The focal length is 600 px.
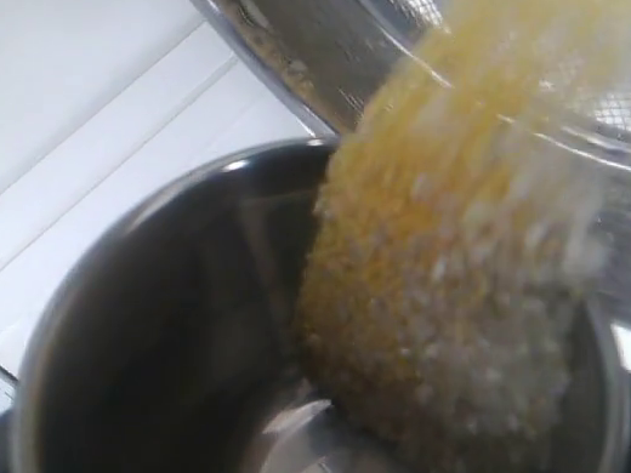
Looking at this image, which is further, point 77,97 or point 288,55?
point 77,97

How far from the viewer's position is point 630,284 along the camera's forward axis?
0.132m

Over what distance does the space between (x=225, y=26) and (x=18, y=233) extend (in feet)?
2.237

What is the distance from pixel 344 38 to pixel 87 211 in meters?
0.671

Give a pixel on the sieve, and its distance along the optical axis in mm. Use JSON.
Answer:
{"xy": [312, 24], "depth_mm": 171}

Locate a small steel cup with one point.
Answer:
(130,341)

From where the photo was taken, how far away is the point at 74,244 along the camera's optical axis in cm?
77.1

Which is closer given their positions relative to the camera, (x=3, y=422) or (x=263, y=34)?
(x=3, y=422)

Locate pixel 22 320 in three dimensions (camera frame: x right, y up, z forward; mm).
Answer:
(-359, -103, 759)

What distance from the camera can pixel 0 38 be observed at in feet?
2.364

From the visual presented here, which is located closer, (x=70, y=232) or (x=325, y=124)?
(x=325, y=124)

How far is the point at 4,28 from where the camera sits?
2.366 feet

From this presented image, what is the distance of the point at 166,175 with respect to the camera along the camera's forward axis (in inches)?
31.65

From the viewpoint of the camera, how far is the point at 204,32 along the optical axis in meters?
0.805

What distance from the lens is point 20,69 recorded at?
2.401 ft

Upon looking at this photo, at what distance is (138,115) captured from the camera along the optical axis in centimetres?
78.5

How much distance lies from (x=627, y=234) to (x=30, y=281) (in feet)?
2.468

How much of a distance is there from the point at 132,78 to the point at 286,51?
67.1 cm

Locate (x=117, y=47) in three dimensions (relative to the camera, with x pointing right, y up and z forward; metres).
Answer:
(-0.255, 0.243, 0.768)
